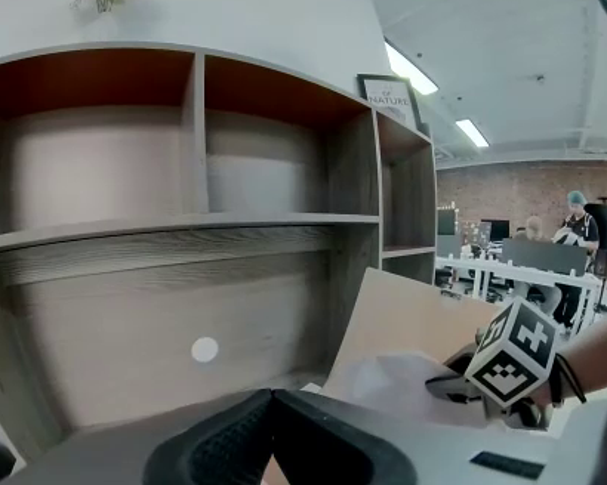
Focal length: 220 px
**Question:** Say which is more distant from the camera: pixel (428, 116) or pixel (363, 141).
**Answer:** Pixel (428, 116) is further.

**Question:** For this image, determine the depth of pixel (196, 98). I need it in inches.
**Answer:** That's 9.0 in.

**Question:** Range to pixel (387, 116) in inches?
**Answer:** Somewhere near 17.5 in.

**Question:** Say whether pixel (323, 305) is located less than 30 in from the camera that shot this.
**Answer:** yes

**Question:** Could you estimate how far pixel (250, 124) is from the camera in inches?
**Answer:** Looks like 16.4 in.

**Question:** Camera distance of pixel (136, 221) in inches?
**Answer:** I'd estimate 7.7 in.

